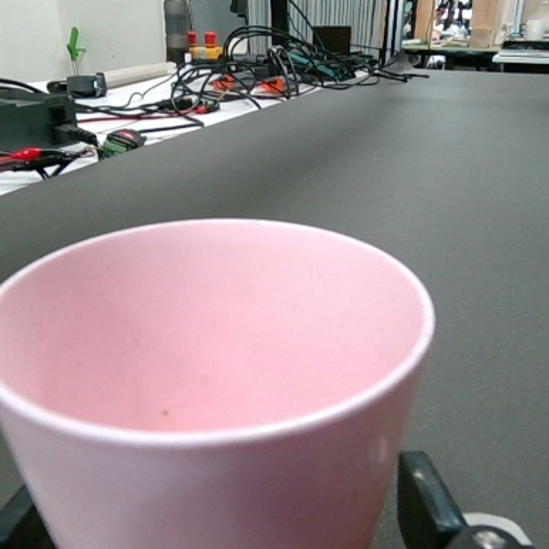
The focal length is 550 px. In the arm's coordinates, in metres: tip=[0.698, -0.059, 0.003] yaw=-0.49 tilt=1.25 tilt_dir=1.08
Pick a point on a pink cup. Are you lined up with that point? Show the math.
Pink cup: at (201, 383)
Where the gripper would land if lowered straight down: (241, 490)
Gap right in the image ≈ -0.008 m
Gap up in the image ≈ -0.006 m, after correcting for the viewing angle (in raw pixels, the point is above the landing spot)
Image right, in the arm's axes = (cos(yaw), sin(yaw)) = (cos(-0.49), sin(-0.49)) = (0.882, -0.471)
Image up, in the arm's axes = (-sin(yaw), cos(yaw)) = (0.471, 0.882)
Move = gap right · image right + gap up · image up = -0.008 · (0.882, -0.471) + (-0.006) · (0.471, 0.882) = (-0.010, -0.002) m
New position = tip + move = (0.698, -0.059) + (-0.010, -0.002) = (0.688, -0.061) m
Length of the move = √((-0.010)² + (-0.002)²) = 0.010 m
Lined up (within 0.02 m)? 0.010 < 0.02, so yes
